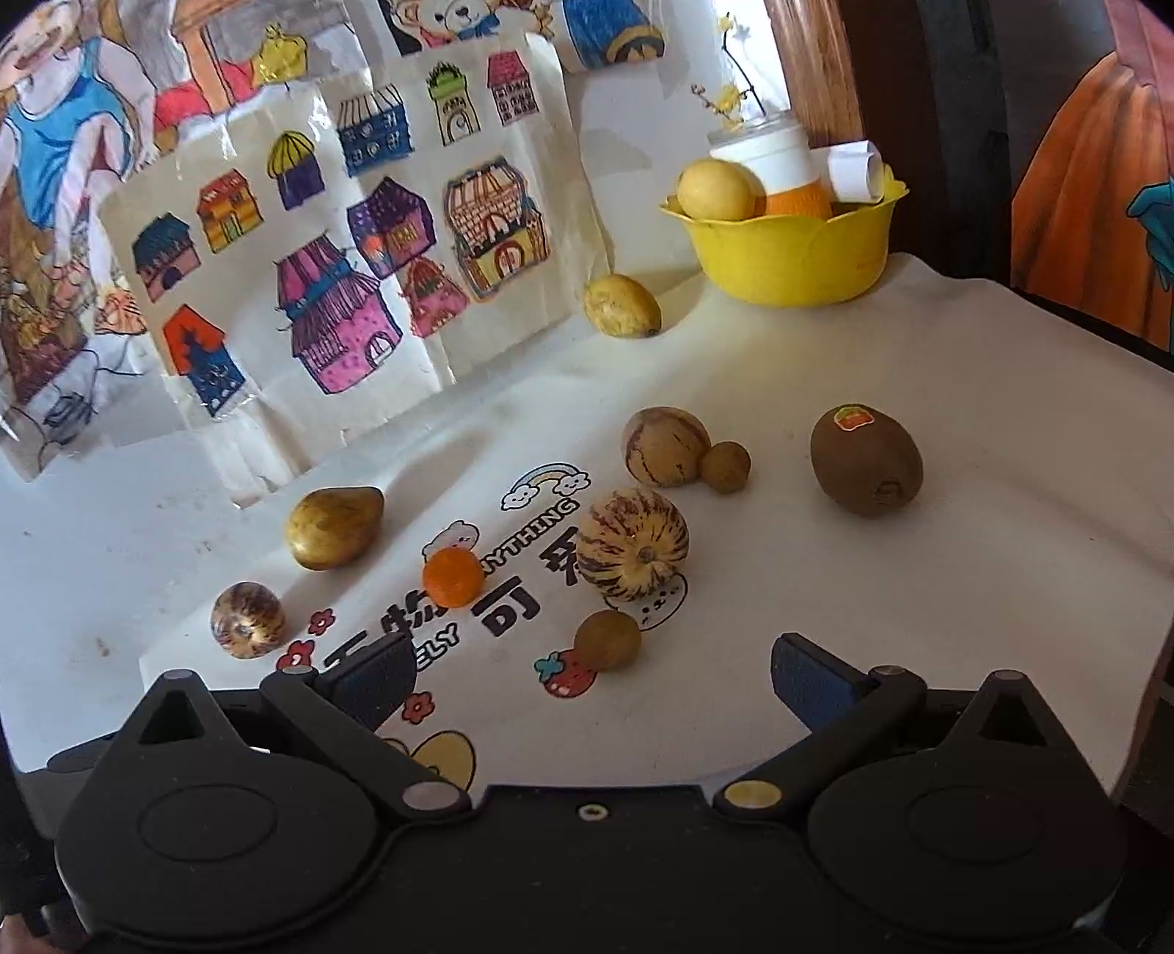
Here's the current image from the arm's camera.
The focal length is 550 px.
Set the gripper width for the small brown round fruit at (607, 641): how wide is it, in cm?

About 3.0 centimetres.

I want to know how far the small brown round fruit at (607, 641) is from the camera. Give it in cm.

About 23.4 centimetres.

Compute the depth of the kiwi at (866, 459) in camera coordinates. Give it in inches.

About 9.4 inches.

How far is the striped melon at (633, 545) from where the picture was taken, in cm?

About 24.2 centimetres.

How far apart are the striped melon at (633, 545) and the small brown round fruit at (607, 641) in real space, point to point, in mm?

About 43 millimetres.

